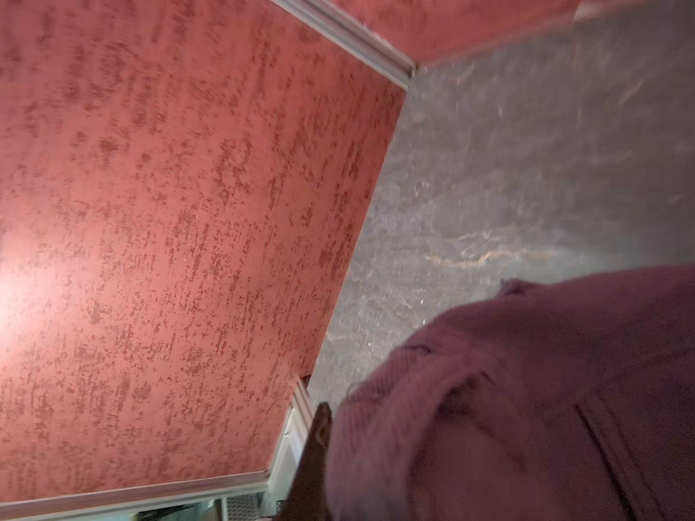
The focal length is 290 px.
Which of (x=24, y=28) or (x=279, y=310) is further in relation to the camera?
(x=279, y=310)

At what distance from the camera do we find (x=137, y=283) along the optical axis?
0.542 metres

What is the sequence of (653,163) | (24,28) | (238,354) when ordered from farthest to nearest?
(238,354), (24,28), (653,163)

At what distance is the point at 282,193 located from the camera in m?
0.618

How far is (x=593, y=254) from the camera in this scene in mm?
291

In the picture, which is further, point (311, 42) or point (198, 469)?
point (198, 469)

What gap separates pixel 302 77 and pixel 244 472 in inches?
36.83

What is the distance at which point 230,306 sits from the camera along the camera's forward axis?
64.2 centimetres

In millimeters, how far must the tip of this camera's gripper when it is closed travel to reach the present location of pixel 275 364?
699

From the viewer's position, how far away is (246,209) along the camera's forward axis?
59.3cm

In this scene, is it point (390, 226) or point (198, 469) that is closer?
point (390, 226)

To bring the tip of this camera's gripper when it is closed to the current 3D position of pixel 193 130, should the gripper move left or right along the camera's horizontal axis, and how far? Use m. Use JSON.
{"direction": "left", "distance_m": 0.272}

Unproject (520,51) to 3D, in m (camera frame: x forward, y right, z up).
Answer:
(0.397, 0.231, 0.264)

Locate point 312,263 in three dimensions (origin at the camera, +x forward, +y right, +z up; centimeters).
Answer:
(70.0, -8.6, -0.7)

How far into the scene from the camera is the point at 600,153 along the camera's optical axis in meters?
0.301

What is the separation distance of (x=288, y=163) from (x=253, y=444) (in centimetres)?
69.3

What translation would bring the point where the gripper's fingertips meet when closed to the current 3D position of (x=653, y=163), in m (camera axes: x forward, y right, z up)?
(0.171, 0.273, 0.129)

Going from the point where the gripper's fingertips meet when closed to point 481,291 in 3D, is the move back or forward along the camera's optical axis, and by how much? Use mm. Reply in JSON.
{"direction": "forward", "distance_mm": 288}

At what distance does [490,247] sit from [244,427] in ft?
2.365

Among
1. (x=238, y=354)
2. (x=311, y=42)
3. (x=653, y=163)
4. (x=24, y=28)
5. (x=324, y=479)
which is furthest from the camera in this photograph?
(x=238, y=354)

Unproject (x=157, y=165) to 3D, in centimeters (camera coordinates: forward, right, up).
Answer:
(49.9, -33.8, 15.8)

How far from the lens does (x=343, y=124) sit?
63.2cm

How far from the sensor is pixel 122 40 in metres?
0.430

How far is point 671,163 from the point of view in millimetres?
257

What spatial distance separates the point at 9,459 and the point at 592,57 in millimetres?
1089

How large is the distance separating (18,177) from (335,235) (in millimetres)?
555

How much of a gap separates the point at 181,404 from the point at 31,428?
255mm
